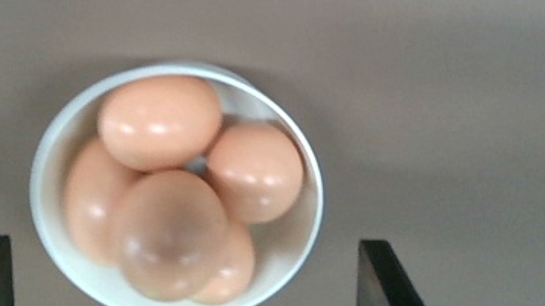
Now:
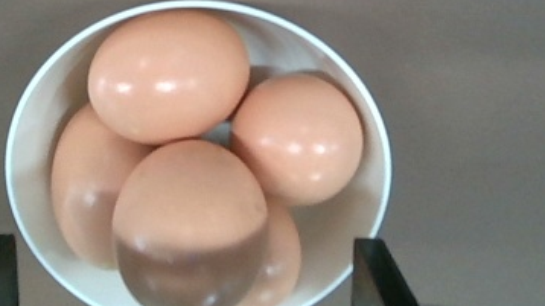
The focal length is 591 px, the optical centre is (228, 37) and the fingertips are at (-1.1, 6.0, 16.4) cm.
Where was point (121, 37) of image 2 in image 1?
[125, 92]
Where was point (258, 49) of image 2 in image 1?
[230, 101]
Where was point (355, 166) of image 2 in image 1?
[295, 195]
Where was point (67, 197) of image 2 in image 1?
[78, 206]
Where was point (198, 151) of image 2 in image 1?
[179, 179]
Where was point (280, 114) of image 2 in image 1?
[242, 154]
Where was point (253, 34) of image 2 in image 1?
[227, 91]
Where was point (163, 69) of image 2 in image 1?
[156, 116]
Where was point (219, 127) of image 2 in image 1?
[196, 160]
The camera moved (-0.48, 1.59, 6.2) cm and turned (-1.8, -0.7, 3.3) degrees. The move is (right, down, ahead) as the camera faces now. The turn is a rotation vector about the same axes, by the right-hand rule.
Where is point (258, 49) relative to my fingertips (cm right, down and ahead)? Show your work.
Same point in image 1: (230, 101)
Lens distortion: small
Without the rotation = (230, 101) rotated by (1.8, 0.7, -3.3) degrees = (240, 82)
Disparity in y = 82 - 49 = 33 px
Pixels from centre = 82 - 37 = 45 px
Depth = (focal length * move down - pixels from centre * move ahead) / disparity = (591 * 1.59 - 45 * 6.2) / 33 = (939.69 - 279) / 33 = 660.69 / 33 = 20.0 cm
Right of the camera = (x - centre x) * depth / focal length = (258 - 228) * 20.0 / 591 = 1.0 cm
Down from the camera = (y - centre y) * depth / focal length = (49 - 37) * 20.0 / 591 = 0.4 cm
From the fingertips = (right, down, depth) - fingertips = (1.0, 0.4, 20.0) - (-1.1, 6.0, 16.4) = (2.1, -5.6, 3.6) cm
If I closed now, would that point be between the fingertips? no
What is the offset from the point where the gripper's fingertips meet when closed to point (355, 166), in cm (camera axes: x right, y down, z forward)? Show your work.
Same point in image 1: (295, 195)
Lens distortion: small
Without the rotation = (295, 195) rotated by (1.8, 0.7, -3.3) degrees = (310, 171)
Disparity in x = 310 - 355 = -45 px
Pixels from centre = 310 - 228 = 82 px
Depth = (focal length * move right - pixels from centre * move ahead) / disparity = (591 * (-0.48) - 82 * 6.2) / (-45) = (-283.68 - 508.4) / (-45) = -792.08 / (-45) = 17.6 cm
Right of the camera = (x - centre x) * depth / focal length = (355 - 228) * 17.6 / 591 = 3.8 cm
Down from the camera = (y - centre y) * depth / focal length = (166 - 37) * 17.6 / 591 = 3.8 cm
From the fingertips = (right, down, depth) - fingertips = (3.8, 3.8, 17.6) - (-1.1, 6.0, 16.4) = (4.9, -2.2, 1.2) cm
If I closed now, would that point be between the fingertips? no
